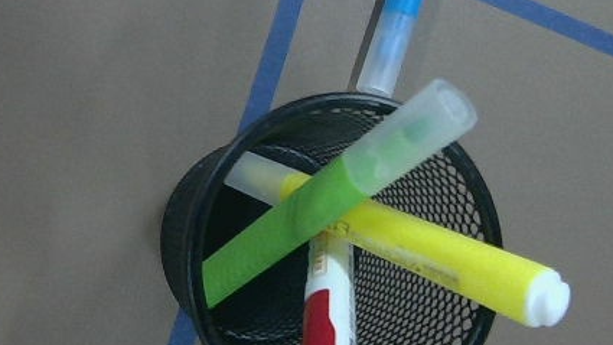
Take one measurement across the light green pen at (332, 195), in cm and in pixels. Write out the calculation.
Physical size ≈ 1.4 cm
Endpoints: (317, 173), (345, 213)
Size in the image = √((345 − 317)² + (213 − 173)²) = 49 px
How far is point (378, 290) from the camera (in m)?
0.25
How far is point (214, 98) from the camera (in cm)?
27.4
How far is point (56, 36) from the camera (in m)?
0.26
